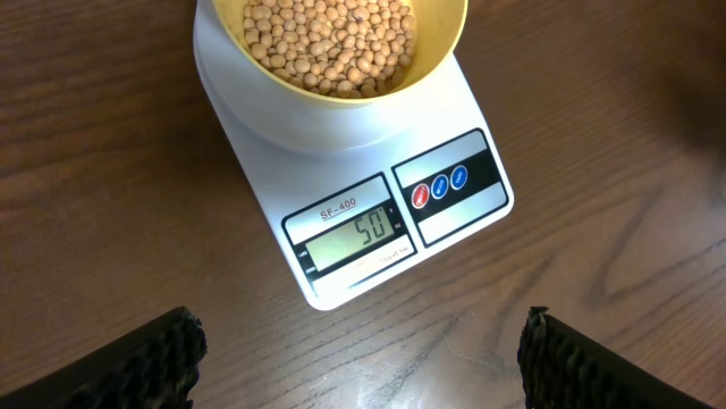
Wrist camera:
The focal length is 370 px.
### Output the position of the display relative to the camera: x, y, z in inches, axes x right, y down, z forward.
(0.0, 0.6, 8.8)

